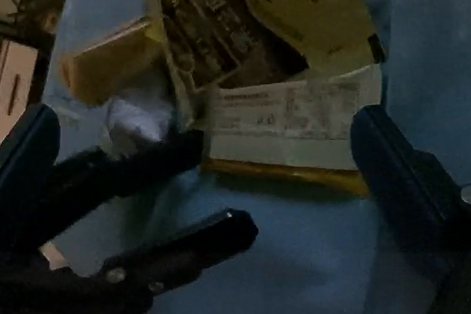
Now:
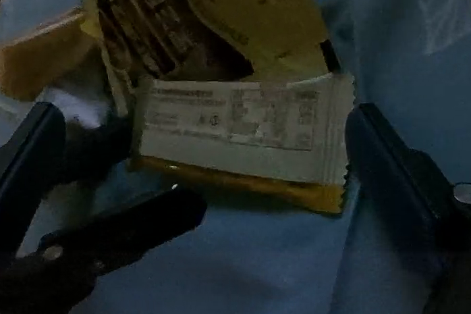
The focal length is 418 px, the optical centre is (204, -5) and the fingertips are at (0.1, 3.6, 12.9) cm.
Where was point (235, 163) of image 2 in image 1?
[288, 157]
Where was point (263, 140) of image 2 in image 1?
[312, 132]
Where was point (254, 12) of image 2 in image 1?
[308, 11]
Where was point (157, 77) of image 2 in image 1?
[220, 79]
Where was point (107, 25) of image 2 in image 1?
[172, 29]
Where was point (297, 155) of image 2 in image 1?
[341, 144]
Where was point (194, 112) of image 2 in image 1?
[253, 113]
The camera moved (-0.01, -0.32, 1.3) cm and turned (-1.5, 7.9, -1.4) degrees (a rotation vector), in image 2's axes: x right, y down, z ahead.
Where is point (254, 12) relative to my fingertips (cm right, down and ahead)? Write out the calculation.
In image 1: (308, 11)
Lens distortion: small
Without the rotation = (308, 11) rotated by (1.5, -7.9, 1.4) degrees = (248, 2)
Disparity in y = 2 - 12 = -10 px
Pixels from centre = 2 - (-5) = 7 px
Depth = (focal length × move down - pixels from centre × move ahead) / disparity = (418 × (-0.32) - 7 × 1.3) / (-10) = (-133.76 - 9.1) / (-10) = -142.86 / (-10) = 14.3 cm
Right of the camera = (x - centre x) × depth / focal length = (254 - 204) × 14.3 / 418 = 1.7 cm
Down from the camera = (y - centre y) × depth / focal length = (12 - (-5)) × 14.3 / 418 = 0.6 cm
Offset = (right, down, depth) - fingertips = (1.7, 0.6, 14.3) - (0.1, 3.6, 12.9) = (1.6, -3.0, 1.4) cm
Would closing now pinch that exact spot? no
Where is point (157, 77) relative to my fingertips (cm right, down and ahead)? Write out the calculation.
In image 1: (220, 79)
Lens distortion: small
Without the rotation = (220, 79) rotated by (1.5, -7.9, 1.4) degrees = (160, 68)
Disparity in y = 68 - 77 = -9 px, too small to triangulate
Estimated depth ≈ 17.8 cm
Right of the camera = (x - centre x) × depth / focal length = (157 - 204) × 17.8 / 418 = -2.0 cm
Down from the camera = (y - centre y) × depth / focal length = (77 - (-5)) × 17.8 / 418 = 3.5 cm
Offset = (right, down, depth) - fingertips = (-2.0, 3.5, 17.8) - (0.1, 3.6, 12.9) = (-2.1, -0.1, 4.9) cm
Would closing now pinch that exact spot? no
